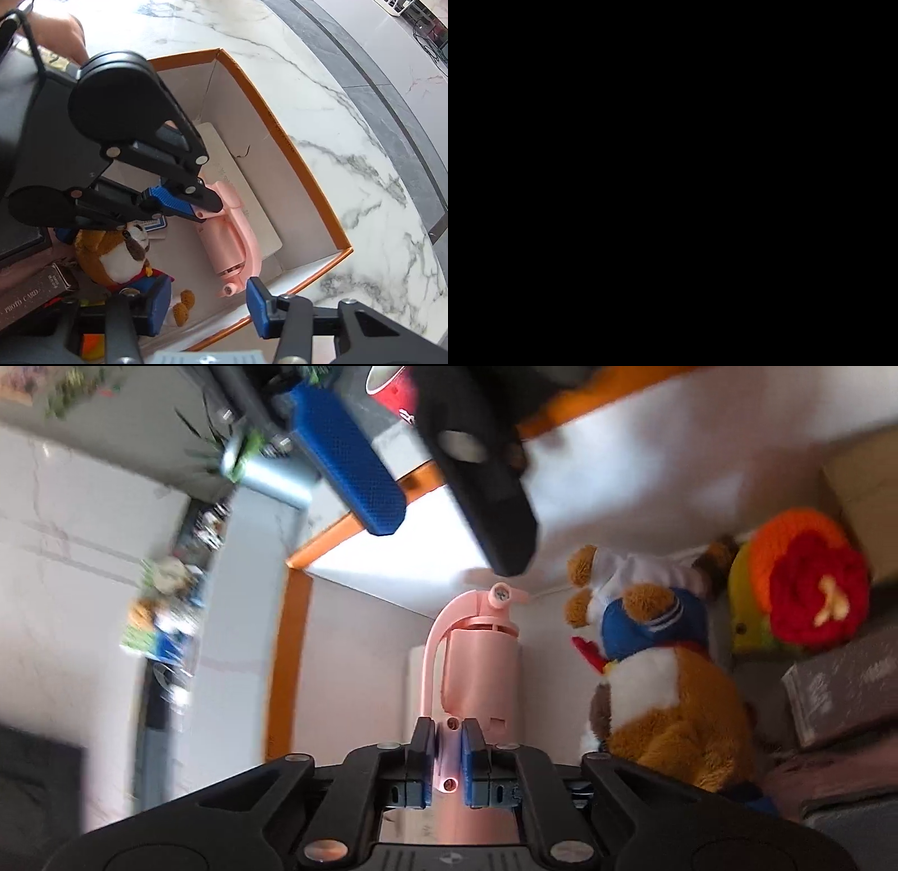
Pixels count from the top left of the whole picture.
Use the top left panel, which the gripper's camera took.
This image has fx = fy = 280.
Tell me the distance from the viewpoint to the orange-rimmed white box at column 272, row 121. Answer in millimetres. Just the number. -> 248
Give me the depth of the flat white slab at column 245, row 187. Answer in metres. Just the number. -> 0.296
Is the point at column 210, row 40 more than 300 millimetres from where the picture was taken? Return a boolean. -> True
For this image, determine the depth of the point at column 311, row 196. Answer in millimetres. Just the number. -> 235
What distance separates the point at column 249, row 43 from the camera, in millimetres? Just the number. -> 474
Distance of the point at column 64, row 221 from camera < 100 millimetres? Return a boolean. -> False
